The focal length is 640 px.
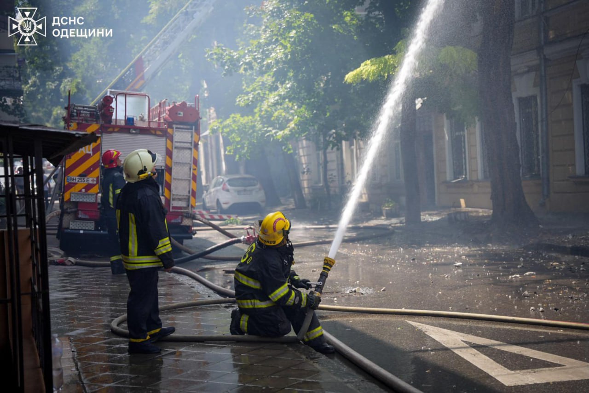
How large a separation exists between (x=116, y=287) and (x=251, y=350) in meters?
4.07

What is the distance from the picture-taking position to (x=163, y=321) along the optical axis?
631cm

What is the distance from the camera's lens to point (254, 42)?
20906mm

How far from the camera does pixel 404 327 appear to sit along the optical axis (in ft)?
19.5

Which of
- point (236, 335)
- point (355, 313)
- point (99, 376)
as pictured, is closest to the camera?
point (99, 376)

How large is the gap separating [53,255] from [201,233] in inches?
259

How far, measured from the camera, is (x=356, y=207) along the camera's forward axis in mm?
23016

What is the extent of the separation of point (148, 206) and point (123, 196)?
1.10 feet

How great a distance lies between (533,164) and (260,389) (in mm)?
13892

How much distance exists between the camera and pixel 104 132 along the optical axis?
39.3 feet

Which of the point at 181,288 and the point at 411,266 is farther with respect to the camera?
the point at 411,266

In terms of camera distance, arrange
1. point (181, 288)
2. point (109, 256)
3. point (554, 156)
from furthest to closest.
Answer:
point (554, 156)
point (109, 256)
point (181, 288)

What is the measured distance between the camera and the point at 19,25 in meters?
25.4

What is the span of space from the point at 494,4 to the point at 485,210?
258 inches

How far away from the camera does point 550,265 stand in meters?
9.30

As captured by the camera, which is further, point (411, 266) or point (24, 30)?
point (24, 30)

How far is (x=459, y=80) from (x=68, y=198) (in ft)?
26.9

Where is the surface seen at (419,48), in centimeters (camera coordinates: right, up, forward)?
(248, 294, 1258)

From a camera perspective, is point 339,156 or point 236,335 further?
point 339,156

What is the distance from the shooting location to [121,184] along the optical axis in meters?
9.24

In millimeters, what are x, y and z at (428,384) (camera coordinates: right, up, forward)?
(899, -1269, 4285)

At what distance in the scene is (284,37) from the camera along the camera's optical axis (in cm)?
1802

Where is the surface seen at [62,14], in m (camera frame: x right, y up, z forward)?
(-11.65, 9.14, 31.95)
